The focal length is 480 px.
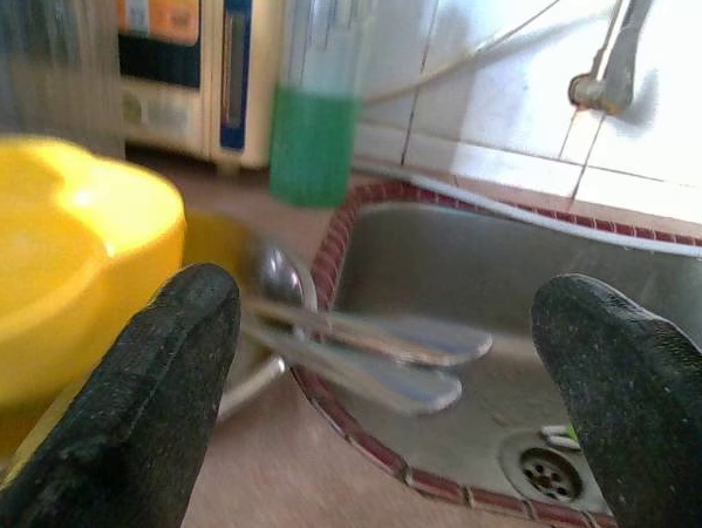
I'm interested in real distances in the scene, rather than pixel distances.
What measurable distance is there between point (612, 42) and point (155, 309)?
457mm

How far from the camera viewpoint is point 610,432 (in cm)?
7.5

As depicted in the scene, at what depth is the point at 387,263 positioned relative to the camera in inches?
16.86

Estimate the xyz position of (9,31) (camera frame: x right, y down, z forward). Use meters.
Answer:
(-0.161, -0.110, 0.220)

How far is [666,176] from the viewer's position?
1.590ft

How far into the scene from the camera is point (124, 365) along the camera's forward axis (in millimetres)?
64

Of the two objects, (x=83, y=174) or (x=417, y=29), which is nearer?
(x=83, y=174)

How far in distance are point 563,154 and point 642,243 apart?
0.409ft

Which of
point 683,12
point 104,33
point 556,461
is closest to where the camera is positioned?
point 104,33

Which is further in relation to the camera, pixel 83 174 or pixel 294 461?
pixel 83 174

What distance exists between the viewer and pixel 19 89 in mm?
235

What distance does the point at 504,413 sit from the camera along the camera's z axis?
0.41m

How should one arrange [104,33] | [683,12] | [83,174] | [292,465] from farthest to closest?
[683,12], [104,33], [83,174], [292,465]

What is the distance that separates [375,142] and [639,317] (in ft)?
1.46

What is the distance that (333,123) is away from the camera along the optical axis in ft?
1.04

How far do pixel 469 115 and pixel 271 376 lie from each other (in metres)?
0.41

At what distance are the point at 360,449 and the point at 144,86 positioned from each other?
11.25 inches

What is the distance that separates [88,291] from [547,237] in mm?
400

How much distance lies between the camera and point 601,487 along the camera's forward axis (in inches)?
3.05

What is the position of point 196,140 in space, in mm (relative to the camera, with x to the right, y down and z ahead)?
(-110, -88, 334)

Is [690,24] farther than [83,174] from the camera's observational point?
Yes

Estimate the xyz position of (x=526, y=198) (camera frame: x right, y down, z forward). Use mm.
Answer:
(177, -66, 469)

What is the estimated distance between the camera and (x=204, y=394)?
0.08 meters
